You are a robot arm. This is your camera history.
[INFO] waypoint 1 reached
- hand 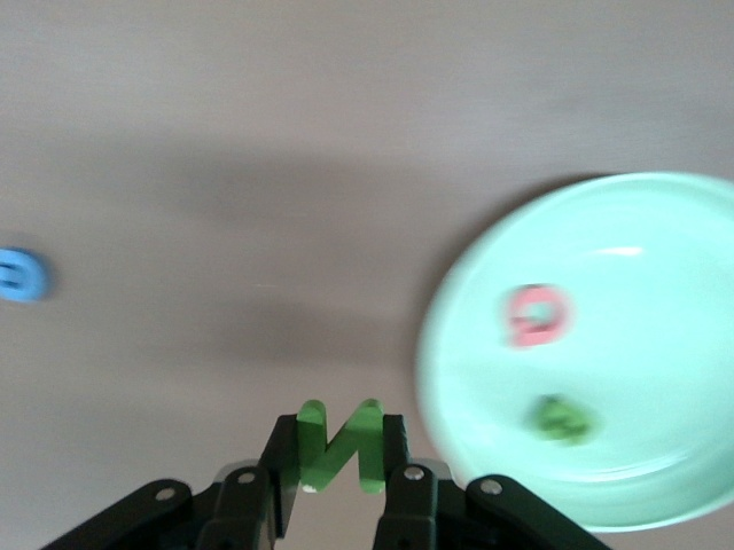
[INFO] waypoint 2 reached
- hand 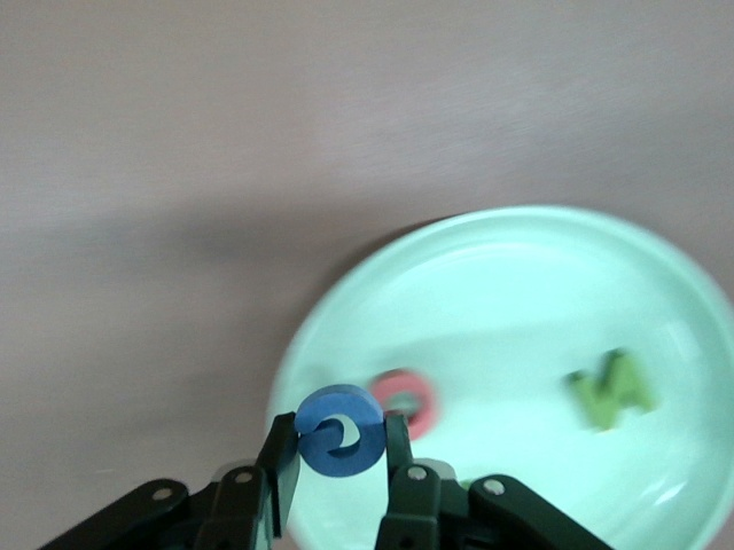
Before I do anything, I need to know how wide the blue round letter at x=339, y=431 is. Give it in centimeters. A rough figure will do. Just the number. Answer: 3
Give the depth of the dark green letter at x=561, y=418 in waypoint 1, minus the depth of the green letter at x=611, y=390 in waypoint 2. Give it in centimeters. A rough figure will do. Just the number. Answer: 5
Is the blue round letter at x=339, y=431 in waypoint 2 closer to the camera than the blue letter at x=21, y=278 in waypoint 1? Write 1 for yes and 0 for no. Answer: 1
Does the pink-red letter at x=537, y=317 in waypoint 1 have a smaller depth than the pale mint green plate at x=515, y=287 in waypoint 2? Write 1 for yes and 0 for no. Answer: 0
